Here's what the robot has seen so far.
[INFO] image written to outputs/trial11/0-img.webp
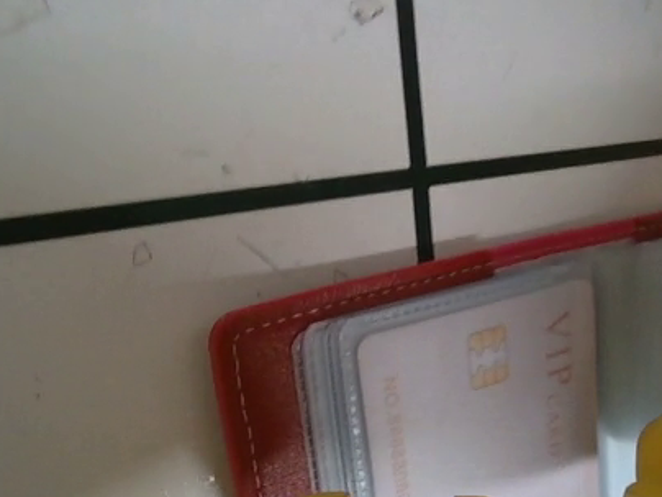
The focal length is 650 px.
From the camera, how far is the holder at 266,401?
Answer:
10.7 cm
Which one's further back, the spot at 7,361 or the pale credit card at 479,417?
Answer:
the pale credit card at 479,417
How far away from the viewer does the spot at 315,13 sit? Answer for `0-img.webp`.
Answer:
11.2 cm
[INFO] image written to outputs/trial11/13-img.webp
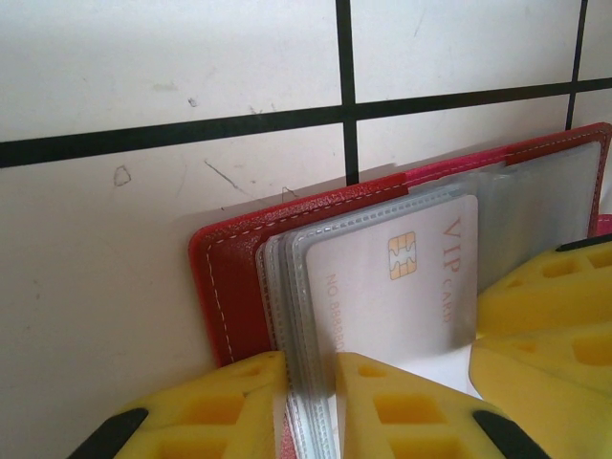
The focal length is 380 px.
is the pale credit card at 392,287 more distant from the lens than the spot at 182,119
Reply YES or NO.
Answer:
YES
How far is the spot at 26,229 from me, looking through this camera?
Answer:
6.3 cm
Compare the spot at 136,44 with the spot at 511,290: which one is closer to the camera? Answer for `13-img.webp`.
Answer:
the spot at 136,44
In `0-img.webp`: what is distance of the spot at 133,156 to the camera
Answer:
10.3 cm
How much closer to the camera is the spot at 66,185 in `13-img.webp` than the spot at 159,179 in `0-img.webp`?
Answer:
4.0 cm
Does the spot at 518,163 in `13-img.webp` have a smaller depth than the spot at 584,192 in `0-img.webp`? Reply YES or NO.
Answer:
YES
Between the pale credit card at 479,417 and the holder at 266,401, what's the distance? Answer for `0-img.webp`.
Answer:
4.3 cm
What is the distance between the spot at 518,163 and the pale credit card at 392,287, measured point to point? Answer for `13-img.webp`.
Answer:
6.4 cm
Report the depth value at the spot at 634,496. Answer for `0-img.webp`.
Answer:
11.0 cm
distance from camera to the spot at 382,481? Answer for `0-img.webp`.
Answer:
11.4 cm
